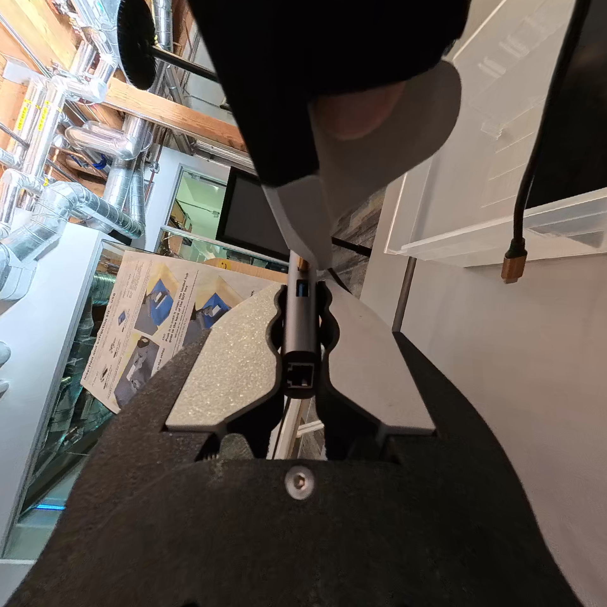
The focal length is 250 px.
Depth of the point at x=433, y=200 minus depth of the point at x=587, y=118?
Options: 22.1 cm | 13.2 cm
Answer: 13.2 cm
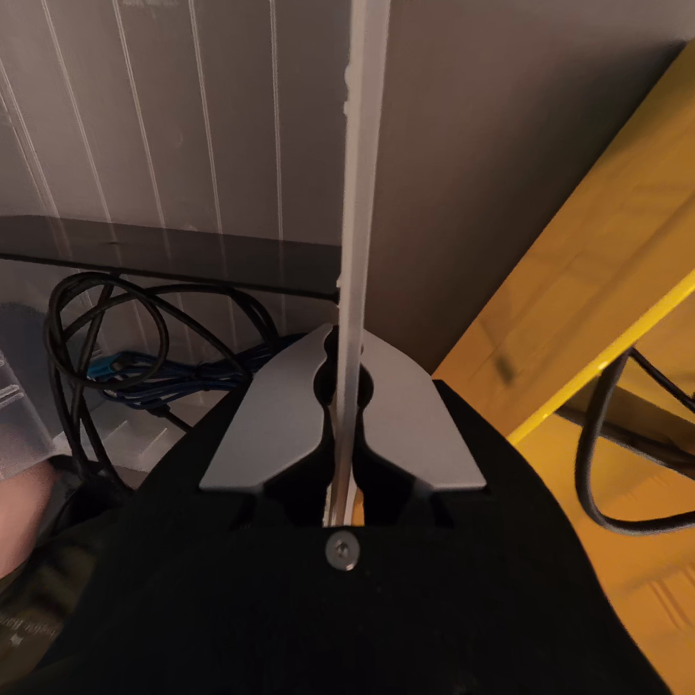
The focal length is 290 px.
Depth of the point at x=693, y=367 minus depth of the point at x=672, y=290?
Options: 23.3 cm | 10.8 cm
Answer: 10.8 cm
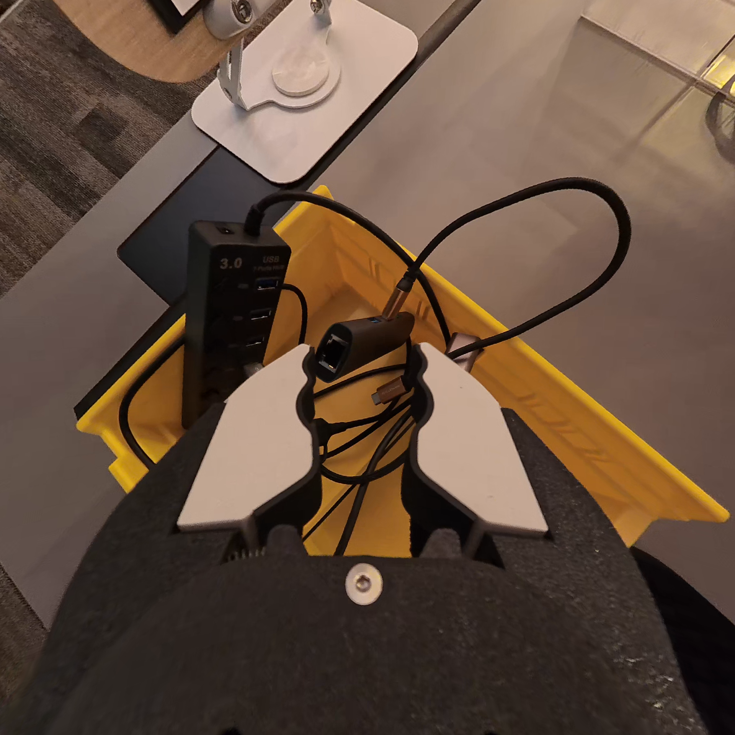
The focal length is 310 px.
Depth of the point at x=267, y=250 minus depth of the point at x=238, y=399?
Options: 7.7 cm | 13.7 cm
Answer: 7.7 cm
